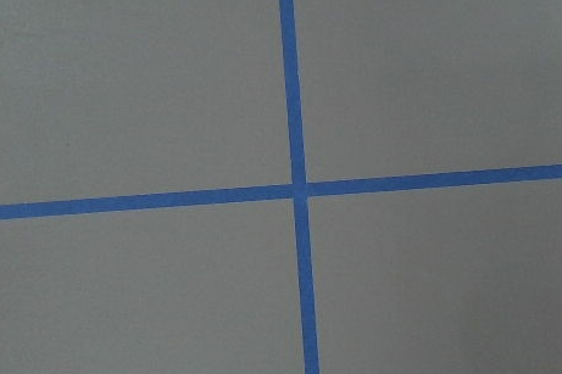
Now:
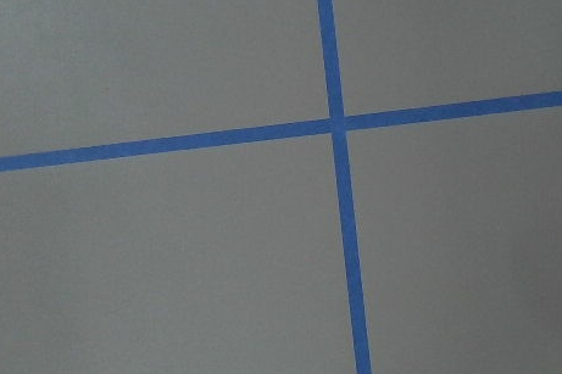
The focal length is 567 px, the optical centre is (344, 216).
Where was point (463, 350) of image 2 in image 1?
out of view
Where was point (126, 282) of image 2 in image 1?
[78, 339]
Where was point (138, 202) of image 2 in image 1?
[95, 260]
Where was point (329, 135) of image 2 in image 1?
[291, 200]
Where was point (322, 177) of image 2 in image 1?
[282, 240]
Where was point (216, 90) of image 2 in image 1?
[180, 151]
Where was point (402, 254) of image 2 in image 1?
[358, 317]
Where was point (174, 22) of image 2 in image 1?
[140, 82]
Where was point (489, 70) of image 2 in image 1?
[444, 145]
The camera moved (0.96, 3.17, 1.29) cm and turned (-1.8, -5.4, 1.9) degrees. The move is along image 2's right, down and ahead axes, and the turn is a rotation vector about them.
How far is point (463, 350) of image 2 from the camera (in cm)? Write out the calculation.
Same point in image 1: out of view, so can't triangulate
Depth by eye ≈ 37.8 cm
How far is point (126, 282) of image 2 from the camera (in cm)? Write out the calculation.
Same point in image 1: (78, 339)
Lens distortion: small
With the camera's turn undone = (78, 339) rotated by (1.8, 5.4, -1.9) degrees = (146, 324)
Disparity in y = 324 - 282 = 42 px
Pixels from centre = 324 - 216 = 108 px
Depth = (focal length × move down - pixels from centre × move ahead) / disparity = (567 × 3.17 - 108 × 1.29) / 42 = (1797.39 - 139.32) / 42 = 1658.07 / 42 = 39.5 cm
